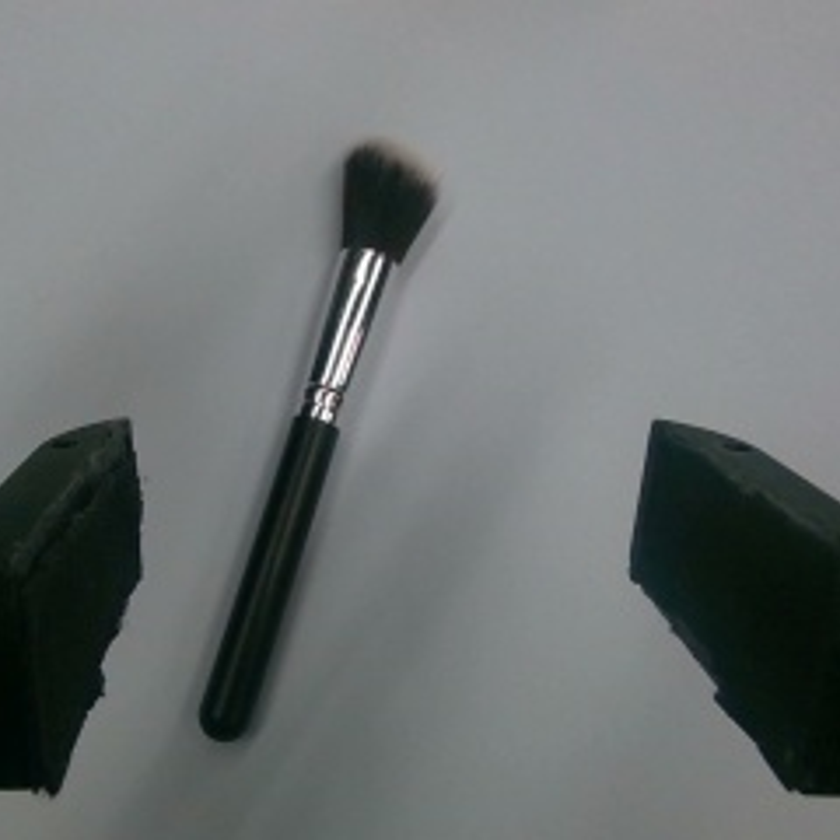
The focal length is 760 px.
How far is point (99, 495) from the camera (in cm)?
8.7
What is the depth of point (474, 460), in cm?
18.7
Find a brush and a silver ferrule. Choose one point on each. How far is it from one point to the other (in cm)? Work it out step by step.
Brush: pixel (386, 180), depth ≈ 19.3 cm
Silver ferrule: pixel (365, 267), depth ≈ 19.2 cm
Difference across the image ≈ 2.3 cm
Depth difference = 19.3 - 19.2 = 0.1 cm
Distance = sqrt(difference across the image^2 + depth difference^2) = sqrt(2.3^2 + 0.1^2) = 2.3 cm
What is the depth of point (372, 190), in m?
0.193
